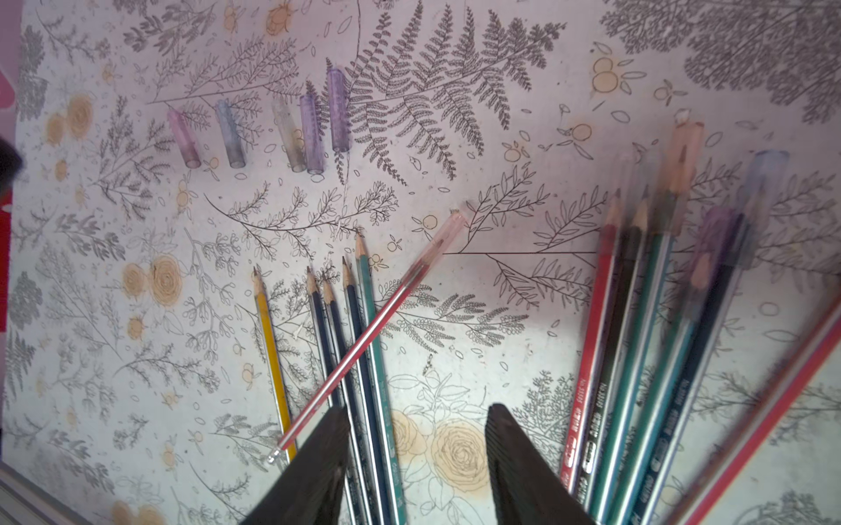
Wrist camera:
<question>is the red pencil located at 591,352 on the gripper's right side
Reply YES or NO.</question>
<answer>YES.</answer>
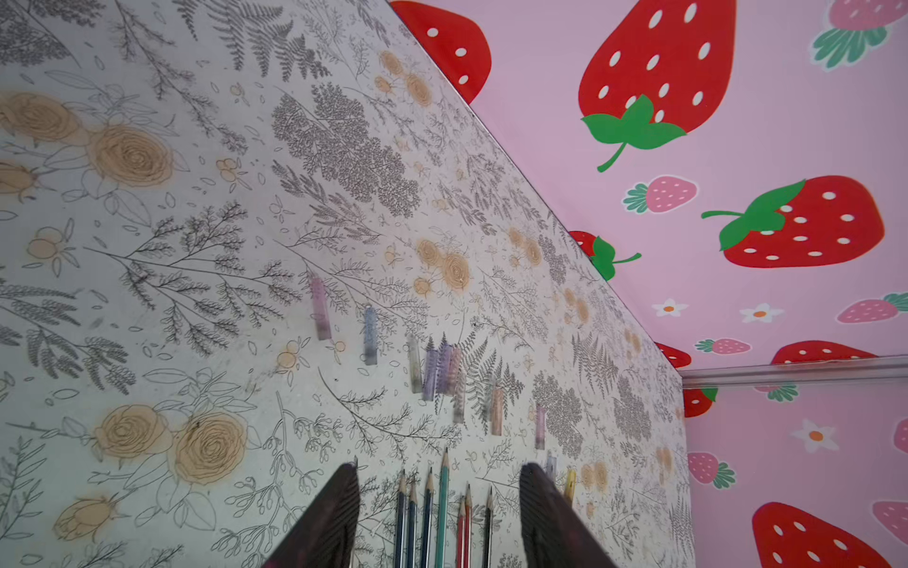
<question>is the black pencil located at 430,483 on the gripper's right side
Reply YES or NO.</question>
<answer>NO.</answer>
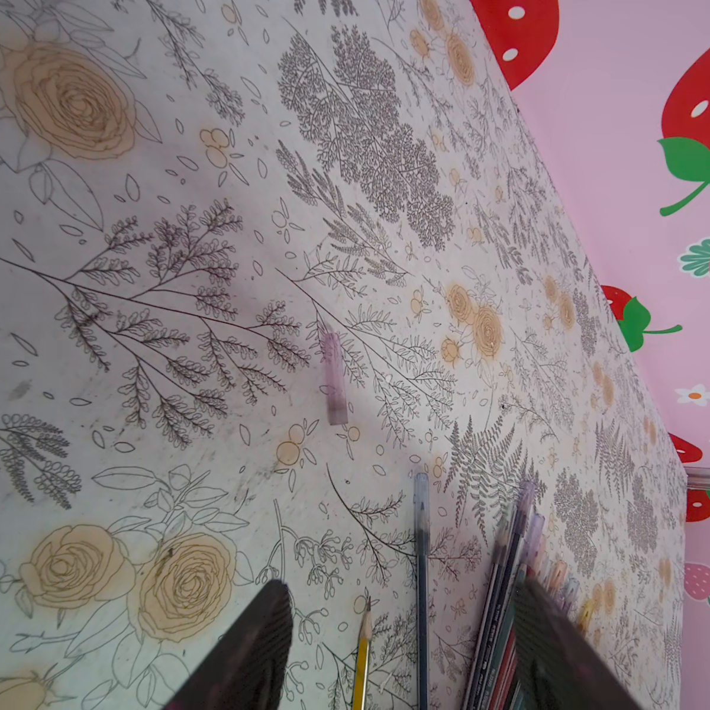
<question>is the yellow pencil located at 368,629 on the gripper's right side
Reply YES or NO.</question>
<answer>NO.</answer>
